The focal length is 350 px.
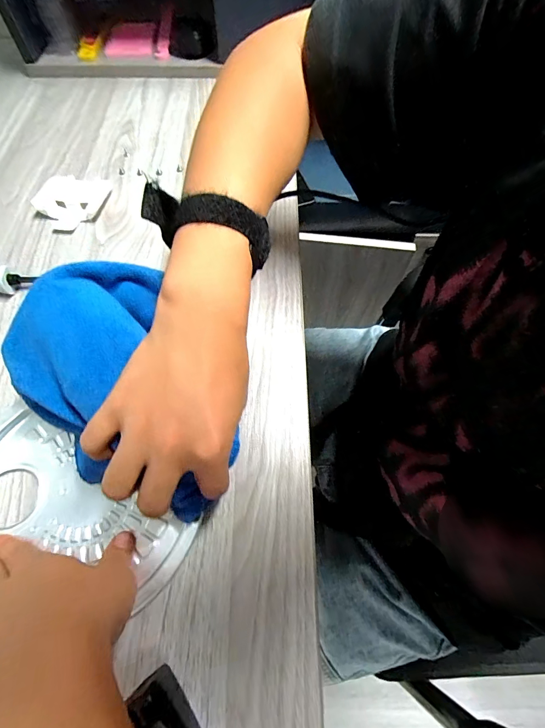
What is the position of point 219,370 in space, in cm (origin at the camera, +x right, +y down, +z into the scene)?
(-3.1, 0.4, 20.5)

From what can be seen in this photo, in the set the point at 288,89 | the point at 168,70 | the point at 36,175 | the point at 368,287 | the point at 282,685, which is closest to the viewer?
the point at 282,685

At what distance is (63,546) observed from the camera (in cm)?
25.3

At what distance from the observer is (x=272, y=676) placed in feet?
0.729

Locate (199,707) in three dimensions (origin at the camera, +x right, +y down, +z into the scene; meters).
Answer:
(-0.045, 0.212, 0.216)

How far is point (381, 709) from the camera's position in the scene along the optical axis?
0.757 meters

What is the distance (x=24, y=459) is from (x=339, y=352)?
375mm

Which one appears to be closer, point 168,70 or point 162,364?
point 162,364

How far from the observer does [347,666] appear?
1.275 feet

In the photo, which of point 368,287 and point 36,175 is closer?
point 36,175

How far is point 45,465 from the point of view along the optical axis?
278 millimetres

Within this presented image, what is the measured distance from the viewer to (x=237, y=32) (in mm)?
526

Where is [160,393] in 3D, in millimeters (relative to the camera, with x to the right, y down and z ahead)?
(-64, 17, 200)

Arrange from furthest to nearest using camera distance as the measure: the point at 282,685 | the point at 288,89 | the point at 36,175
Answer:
the point at 36,175 > the point at 288,89 > the point at 282,685

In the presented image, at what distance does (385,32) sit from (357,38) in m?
0.017

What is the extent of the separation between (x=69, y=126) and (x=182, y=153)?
6.55 inches

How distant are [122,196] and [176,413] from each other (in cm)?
33.8

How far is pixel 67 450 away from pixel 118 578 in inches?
5.19

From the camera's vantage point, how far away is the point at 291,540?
10.18 inches

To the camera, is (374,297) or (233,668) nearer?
(233,668)

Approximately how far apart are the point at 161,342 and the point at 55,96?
547 millimetres

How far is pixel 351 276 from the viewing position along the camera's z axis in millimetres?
673

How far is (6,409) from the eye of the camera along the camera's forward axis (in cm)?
29.2
